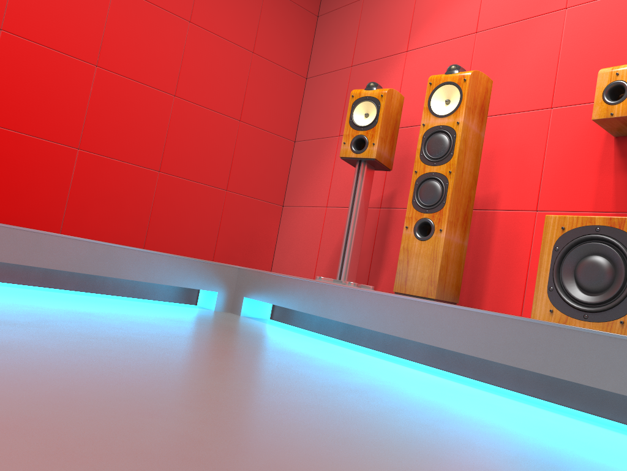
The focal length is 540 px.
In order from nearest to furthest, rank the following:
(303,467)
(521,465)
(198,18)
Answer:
(303,467) < (521,465) < (198,18)

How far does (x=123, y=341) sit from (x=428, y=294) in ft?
4.18

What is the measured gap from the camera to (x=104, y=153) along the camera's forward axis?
3.22m

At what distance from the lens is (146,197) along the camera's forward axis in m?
3.40

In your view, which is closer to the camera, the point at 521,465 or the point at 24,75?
the point at 521,465

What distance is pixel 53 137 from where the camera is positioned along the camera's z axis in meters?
3.04

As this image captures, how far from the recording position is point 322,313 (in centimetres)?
236

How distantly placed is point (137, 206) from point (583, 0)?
2.67 meters

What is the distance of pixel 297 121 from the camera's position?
13.5 feet

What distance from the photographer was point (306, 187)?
12.8ft

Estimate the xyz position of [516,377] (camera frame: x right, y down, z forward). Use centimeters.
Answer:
(69, 48, 185)

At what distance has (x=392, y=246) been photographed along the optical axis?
3.18 m

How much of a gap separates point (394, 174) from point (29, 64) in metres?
2.13

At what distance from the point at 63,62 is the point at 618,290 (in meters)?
2.95

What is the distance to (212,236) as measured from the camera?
3.71m

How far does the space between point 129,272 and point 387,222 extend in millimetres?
1502

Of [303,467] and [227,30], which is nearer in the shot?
[303,467]

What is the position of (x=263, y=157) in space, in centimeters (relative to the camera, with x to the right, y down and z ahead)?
(-36, -57, 395)

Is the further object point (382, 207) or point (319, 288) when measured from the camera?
point (382, 207)

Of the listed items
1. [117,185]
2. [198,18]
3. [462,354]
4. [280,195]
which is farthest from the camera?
[280,195]

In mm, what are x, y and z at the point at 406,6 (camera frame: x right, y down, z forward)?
(597, -1461, 3469)

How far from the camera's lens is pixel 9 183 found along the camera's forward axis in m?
2.91

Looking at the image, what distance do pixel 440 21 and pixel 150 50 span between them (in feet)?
5.83
